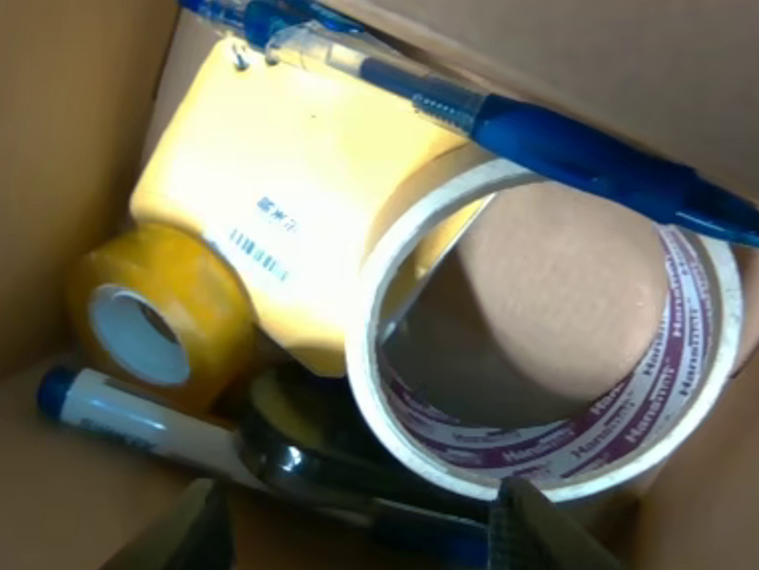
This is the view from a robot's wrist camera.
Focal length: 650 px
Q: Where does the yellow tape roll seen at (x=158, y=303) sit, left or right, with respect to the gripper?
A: My answer: left.
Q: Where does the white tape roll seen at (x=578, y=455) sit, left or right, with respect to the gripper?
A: My answer: right.
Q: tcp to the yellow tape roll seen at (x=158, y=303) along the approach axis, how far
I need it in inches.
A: Close to 3.5 inches.
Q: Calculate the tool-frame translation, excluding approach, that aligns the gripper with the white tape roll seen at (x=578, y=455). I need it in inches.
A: Shift 2.2 inches to the right and 1.4 inches down.
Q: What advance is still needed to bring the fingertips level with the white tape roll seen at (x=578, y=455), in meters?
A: 0.061 meters.
